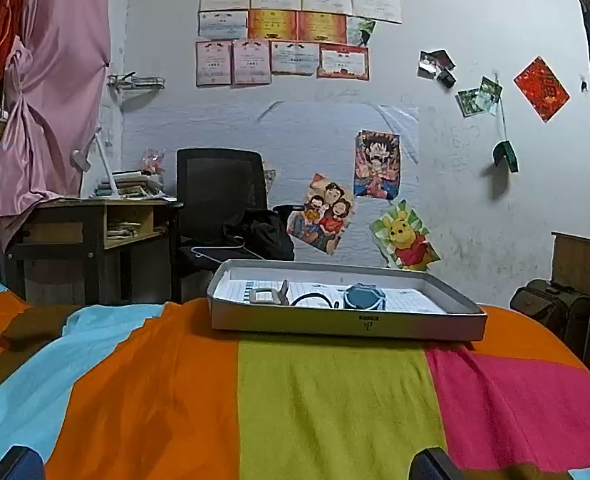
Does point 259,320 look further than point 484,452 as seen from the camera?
Yes

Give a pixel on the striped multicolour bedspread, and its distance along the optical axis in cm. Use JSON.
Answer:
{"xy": [327, 414], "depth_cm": 40.6}

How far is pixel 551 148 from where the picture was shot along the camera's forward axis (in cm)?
240.1

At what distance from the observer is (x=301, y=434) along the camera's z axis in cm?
38.1

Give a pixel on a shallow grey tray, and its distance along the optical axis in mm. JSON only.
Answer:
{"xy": [348, 322], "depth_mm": 494}

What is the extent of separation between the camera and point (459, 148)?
2392mm

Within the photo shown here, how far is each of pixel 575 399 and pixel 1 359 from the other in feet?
3.036

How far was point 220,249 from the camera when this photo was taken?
185.2cm

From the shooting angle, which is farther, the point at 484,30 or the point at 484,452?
the point at 484,30

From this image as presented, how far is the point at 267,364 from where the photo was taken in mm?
454

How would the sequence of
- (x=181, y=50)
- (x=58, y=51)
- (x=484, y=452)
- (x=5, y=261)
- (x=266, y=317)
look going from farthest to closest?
(x=181, y=50)
(x=58, y=51)
(x=5, y=261)
(x=266, y=317)
(x=484, y=452)

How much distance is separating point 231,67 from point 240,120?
0.324 metres

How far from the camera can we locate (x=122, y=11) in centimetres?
220.8

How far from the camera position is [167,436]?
34.2 cm

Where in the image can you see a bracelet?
(314, 299)

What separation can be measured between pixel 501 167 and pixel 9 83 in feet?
8.123

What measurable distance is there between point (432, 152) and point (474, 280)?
76.8 centimetres

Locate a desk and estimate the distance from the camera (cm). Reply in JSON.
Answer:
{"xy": [92, 235], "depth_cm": 119.2}

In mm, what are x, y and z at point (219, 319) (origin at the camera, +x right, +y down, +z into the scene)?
(-86, 90, 490)

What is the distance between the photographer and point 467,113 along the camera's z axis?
2378 millimetres

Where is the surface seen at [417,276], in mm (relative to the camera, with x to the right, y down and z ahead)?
(215, 57, 750)
